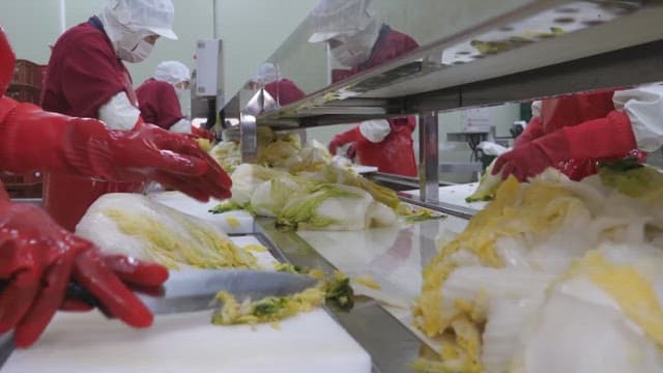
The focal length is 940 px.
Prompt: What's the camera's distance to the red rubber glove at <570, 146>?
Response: ~67.0in

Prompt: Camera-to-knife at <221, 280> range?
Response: ~43.7in

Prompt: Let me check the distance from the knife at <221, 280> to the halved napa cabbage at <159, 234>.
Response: ~6.9in

